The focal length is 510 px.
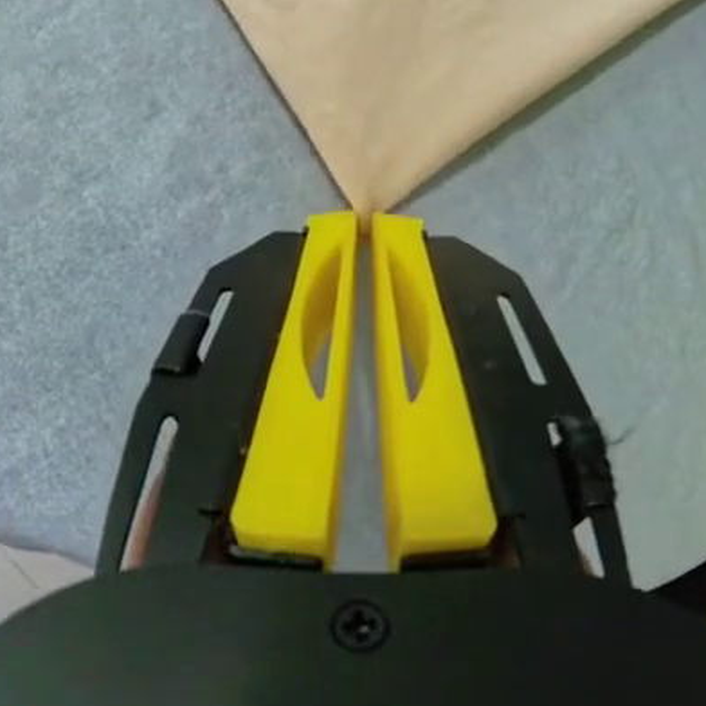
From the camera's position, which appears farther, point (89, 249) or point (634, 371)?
point (634, 371)

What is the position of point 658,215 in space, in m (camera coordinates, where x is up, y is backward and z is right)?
(0.073, -0.260, 0.182)

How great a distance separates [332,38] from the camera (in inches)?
7.34

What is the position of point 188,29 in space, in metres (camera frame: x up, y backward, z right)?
(0.131, -0.175, -0.071)

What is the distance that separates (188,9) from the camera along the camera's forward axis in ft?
0.572

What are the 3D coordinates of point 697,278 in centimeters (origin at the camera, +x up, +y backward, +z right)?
(3.7, -27.5, 21.8)

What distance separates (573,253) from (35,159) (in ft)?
0.806

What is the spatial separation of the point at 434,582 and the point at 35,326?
0.549 feet

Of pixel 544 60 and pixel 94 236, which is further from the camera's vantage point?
pixel 544 60

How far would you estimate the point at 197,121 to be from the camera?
0.590 feet

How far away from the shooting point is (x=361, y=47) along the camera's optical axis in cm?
19.1

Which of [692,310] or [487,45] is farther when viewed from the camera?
[692,310]

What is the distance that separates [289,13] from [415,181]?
0.091 meters

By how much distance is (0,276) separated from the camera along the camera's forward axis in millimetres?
161

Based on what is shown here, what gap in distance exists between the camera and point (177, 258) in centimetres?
18.1

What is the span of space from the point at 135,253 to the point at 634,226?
0.831 feet

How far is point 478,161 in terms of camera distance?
216 millimetres

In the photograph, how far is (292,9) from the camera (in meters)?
0.180

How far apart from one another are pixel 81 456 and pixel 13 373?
0.128ft

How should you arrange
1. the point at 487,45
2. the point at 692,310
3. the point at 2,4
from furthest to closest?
the point at 692,310 → the point at 487,45 → the point at 2,4

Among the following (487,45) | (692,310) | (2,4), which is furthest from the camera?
(692,310)

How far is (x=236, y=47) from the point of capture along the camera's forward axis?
0.183 metres

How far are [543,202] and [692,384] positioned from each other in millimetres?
159
